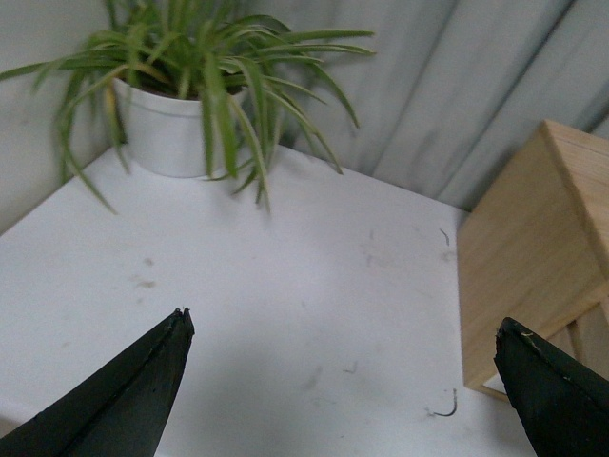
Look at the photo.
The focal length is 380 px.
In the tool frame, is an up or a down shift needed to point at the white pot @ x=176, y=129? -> down
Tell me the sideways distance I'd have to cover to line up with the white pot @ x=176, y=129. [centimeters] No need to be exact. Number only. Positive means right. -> -16
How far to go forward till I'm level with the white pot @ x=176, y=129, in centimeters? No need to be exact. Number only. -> 38
